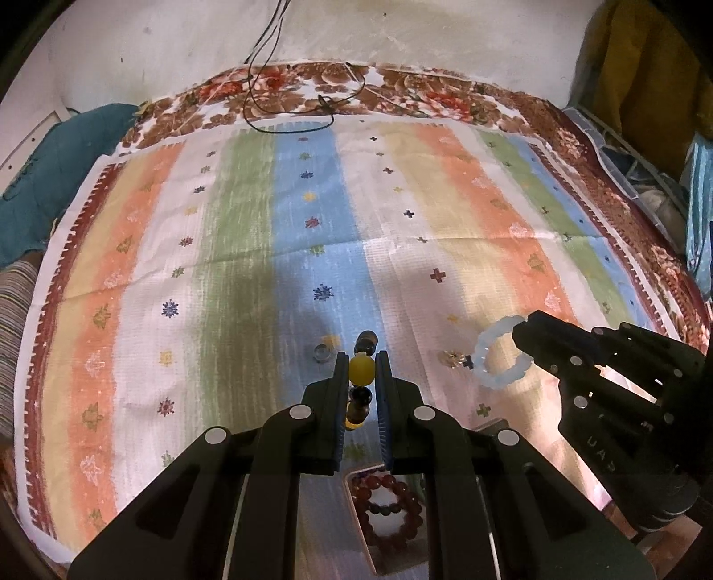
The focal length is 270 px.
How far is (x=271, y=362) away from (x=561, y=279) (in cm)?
44.8

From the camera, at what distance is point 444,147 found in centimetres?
53.1

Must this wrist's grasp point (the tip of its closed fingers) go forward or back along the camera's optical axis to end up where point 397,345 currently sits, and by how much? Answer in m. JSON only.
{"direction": "forward", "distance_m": 0.155}

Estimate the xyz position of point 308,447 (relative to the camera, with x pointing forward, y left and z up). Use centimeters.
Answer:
(6.6, 1.5, -4.2)

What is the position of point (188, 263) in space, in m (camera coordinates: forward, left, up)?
(0.309, 0.229, 0.041)

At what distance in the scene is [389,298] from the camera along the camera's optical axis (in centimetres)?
31.4

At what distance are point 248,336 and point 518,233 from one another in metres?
0.434

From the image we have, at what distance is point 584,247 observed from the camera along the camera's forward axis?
0.426 meters

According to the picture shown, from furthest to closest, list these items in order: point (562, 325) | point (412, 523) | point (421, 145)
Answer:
1. point (421, 145)
2. point (412, 523)
3. point (562, 325)

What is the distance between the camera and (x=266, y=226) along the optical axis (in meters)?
0.355

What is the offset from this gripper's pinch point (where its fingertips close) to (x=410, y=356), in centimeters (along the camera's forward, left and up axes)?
(15.0, -5.2, -3.0)

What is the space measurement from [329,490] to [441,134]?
0.711m

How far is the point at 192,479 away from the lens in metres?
0.046

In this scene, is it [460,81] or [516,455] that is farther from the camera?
[460,81]

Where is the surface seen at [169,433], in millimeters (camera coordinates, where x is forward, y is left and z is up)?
(199, 193, -139)

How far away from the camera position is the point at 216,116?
1.716ft

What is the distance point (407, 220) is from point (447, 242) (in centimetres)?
6.6

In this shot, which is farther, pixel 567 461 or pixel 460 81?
pixel 460 81

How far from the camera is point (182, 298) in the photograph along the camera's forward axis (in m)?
0.282

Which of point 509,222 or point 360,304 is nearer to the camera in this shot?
point 360,304

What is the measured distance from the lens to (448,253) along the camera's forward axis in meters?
0.358

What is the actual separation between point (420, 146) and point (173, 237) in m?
0.501

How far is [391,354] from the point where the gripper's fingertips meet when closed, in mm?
155

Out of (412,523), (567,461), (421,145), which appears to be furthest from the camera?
(421,145)

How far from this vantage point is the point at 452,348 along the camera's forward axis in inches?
11.36

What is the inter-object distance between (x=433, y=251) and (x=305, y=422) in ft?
1.050

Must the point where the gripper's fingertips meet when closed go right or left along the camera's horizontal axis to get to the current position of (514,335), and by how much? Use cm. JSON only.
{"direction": "right", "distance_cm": 9.4}
